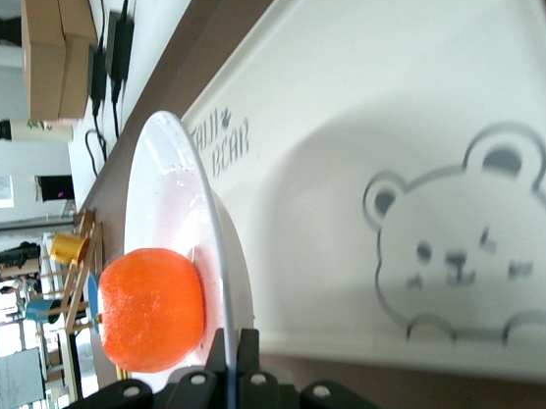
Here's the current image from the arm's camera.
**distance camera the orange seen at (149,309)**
0.195 m

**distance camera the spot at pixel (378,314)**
0.240 m

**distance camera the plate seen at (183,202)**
0.225 m

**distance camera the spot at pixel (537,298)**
0.166 m

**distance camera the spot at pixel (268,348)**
0.346 m

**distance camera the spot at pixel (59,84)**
0.893 m

